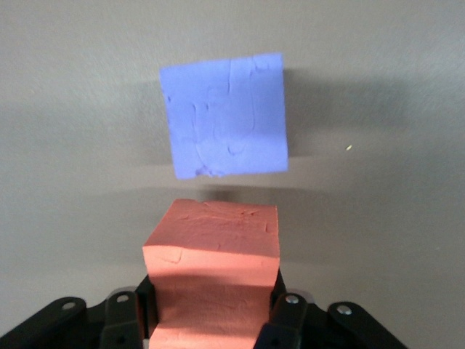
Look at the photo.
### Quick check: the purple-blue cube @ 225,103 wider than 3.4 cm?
Yes

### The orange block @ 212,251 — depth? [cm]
It's roughly 12.0 cm from the lens.

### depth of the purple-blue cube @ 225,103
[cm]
Around 14.1 cm.

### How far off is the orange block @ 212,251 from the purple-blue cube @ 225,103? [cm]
I'd say 7.2 cm.

